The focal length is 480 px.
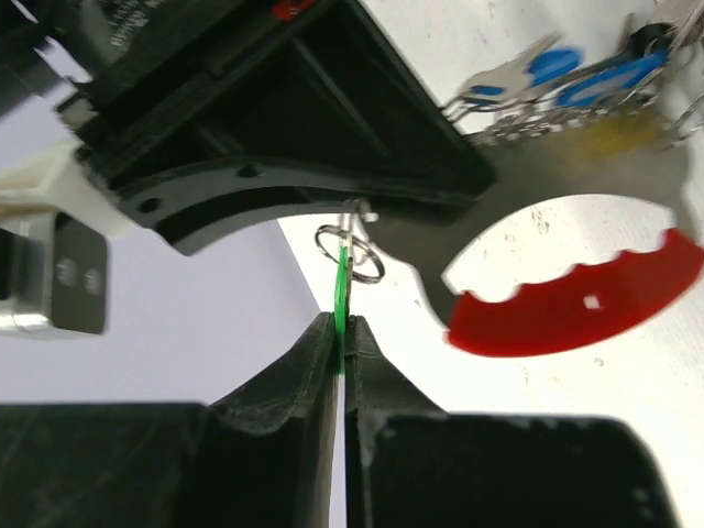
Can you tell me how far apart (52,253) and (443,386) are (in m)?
0.413

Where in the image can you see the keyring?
[579, 303]

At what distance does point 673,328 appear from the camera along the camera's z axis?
25.2 centimetres

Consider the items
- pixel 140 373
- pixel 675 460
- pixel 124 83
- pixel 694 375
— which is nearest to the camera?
pixel 124 83

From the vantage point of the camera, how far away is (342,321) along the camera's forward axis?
129 mm

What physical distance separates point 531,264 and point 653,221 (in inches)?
3.64

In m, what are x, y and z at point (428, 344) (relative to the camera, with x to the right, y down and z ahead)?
(0.079, 0.083, 0.489)

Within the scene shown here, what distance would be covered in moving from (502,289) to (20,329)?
30.6cm

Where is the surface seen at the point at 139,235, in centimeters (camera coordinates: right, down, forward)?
(-31.8, -4.2, 71.6)

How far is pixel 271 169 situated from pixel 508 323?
9.4 cm

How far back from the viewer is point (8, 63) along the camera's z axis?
0.555 ft

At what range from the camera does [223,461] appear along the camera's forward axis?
1.63 inches

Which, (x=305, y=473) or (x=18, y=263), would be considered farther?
(x=18, y=263)

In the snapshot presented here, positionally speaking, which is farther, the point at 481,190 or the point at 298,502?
the point at 481,190

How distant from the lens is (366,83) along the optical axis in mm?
154

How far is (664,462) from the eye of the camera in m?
0.288

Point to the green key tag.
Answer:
(343, 288)

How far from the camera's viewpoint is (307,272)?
2.384ft

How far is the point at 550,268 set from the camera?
312 millimetres
